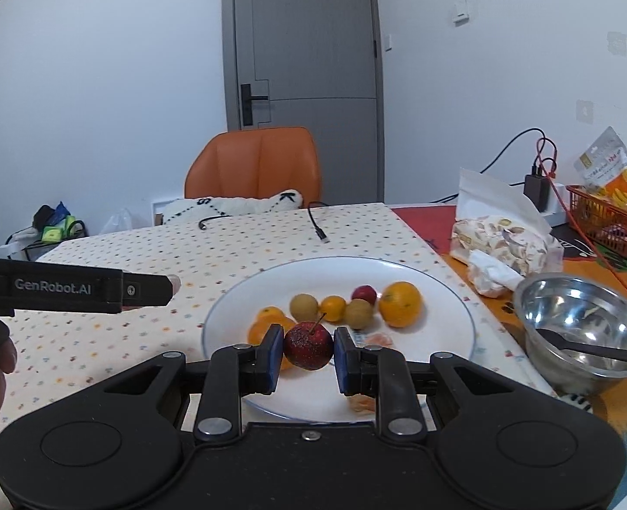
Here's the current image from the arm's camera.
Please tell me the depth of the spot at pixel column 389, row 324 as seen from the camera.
It's about 26.9 cm away.

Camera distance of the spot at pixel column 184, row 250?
About 48.4 cm.

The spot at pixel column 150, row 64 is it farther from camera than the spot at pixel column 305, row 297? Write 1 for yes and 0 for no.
1

